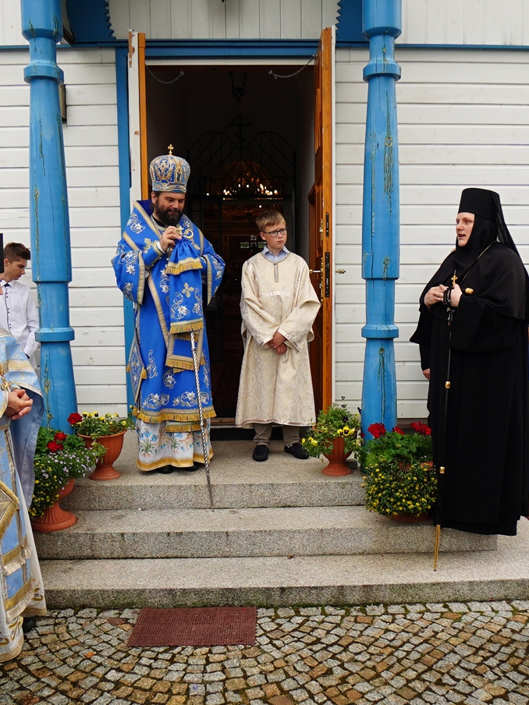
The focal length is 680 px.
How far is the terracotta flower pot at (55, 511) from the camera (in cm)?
463.3
